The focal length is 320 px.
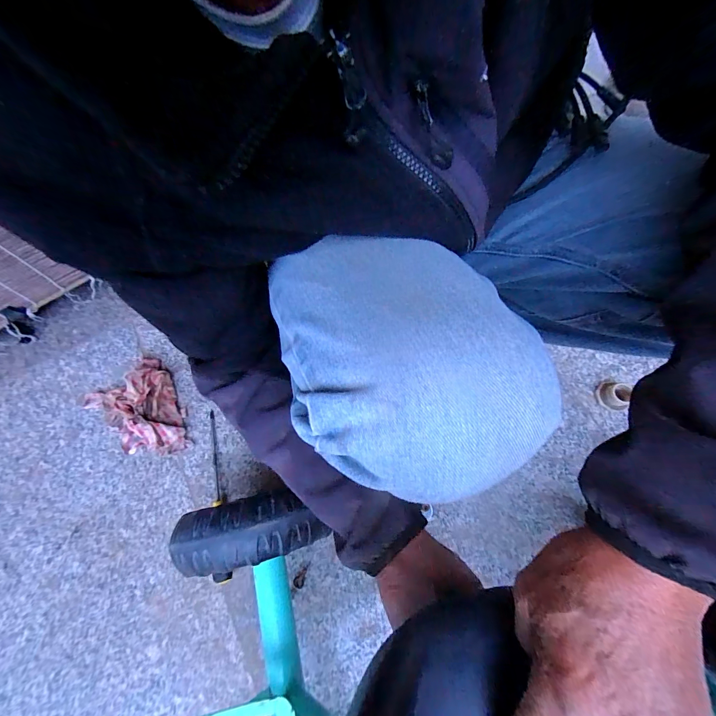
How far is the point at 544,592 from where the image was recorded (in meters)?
0.18

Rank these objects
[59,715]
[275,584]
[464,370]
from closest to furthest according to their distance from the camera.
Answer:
1. [464,370]
2. [275,584]
3. [59,715]

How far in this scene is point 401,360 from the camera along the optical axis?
0.14 meters

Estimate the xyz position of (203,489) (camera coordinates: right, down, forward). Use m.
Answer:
(-0.247, 0.210, 0.519)

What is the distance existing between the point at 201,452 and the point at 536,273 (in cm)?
54.2

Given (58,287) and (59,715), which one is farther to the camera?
(58,287)

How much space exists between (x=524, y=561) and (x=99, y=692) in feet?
2.00

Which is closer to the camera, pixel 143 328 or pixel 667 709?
pixel 667 709

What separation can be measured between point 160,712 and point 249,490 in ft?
0.94

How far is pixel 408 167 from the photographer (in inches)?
7.72

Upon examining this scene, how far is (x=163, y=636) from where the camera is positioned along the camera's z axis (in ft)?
1.50

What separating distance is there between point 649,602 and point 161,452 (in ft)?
1.98

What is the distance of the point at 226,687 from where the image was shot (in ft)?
1.42

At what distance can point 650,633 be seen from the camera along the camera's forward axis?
0.15 meters

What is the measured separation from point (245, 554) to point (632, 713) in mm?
287

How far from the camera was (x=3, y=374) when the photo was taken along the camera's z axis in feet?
1.96

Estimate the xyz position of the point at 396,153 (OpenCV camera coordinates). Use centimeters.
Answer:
(2.3, -12.1, 19.2)

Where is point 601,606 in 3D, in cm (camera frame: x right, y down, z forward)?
(11.8, 12.0, 15.7)

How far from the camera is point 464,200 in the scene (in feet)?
0.69

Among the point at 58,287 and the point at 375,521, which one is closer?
the point at 375,521

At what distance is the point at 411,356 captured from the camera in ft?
0.45

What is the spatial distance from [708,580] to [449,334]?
0.15 metres

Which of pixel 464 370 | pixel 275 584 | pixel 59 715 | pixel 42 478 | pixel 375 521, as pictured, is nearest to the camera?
pixel 464 370
